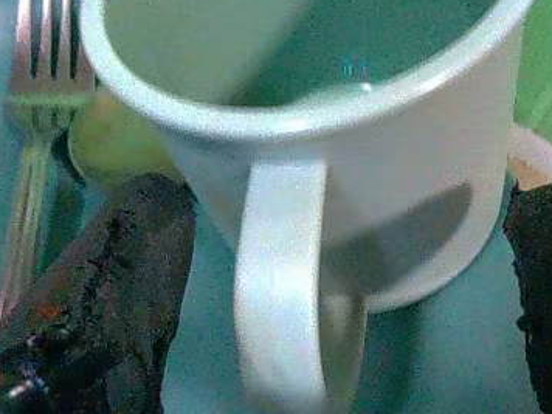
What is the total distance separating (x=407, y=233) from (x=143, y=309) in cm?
6.0

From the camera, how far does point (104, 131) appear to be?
171 millimetres

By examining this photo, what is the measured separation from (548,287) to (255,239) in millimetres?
42

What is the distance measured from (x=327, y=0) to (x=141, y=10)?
0.175ft

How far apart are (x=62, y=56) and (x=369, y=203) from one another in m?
0.122

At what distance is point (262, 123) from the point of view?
0.306 ft

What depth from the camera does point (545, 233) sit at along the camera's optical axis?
87 mm

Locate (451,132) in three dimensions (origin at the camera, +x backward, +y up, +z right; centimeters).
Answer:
(-10.2, 1.2, 2.9)

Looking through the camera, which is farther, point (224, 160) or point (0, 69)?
point (0, 69)

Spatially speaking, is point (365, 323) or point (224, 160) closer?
point (224, 160)

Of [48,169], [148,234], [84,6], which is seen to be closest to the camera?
[148,234]

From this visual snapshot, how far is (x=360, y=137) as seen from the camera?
0.094m

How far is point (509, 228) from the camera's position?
0.102 m

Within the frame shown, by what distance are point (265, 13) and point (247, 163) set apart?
0.072 meters

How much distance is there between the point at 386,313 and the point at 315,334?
0.068 metres

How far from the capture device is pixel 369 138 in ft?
0.310

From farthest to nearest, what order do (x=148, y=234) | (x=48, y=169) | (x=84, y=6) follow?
(x=48, y=169) > (x=84, y=6) > (x=148, y=234)

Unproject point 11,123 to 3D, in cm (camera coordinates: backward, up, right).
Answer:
(-18.9, 2.5, -7.8)

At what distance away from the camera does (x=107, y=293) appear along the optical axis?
0.074m

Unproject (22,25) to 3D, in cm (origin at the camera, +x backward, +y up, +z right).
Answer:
(-19.6, 5.7, -7.9)

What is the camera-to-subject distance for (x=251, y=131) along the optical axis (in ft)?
0.307

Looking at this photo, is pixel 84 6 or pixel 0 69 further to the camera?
pixel 0 69

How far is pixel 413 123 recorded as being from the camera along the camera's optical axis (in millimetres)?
95
